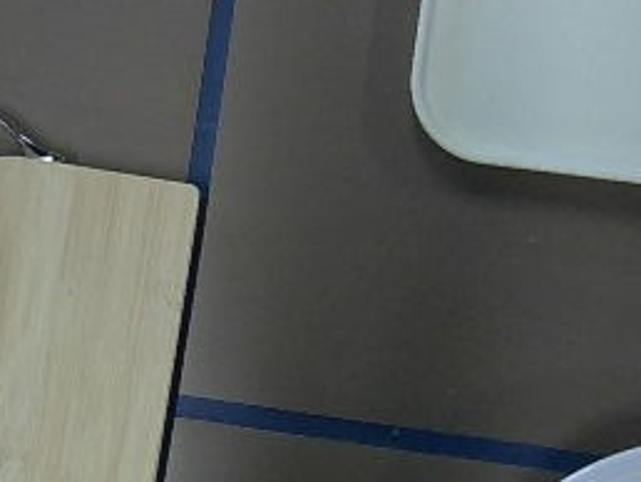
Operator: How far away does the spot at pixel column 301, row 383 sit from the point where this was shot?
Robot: Close to 49.9 centimetres.
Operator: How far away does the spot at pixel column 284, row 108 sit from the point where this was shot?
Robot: Close to 50.7 centimetres.
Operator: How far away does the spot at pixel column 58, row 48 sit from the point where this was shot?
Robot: Close to 49.9 centimetres.
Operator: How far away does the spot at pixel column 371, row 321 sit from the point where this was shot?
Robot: Close to 50.5 centimetres.
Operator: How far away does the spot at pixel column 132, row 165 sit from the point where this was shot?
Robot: Close to 49.8 centimetres.
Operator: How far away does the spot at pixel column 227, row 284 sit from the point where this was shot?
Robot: Close to 49.9 centimetres.
